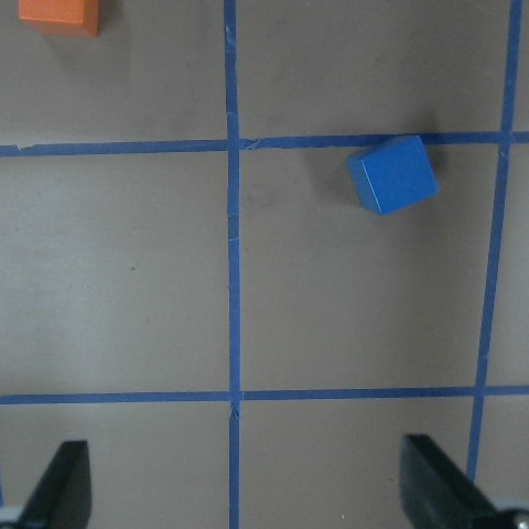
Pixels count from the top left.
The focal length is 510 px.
TCP advance needed to reach the blue block - 25.5 cm.
the blue block lateral offset from jaws - 13.5 cm to the right.
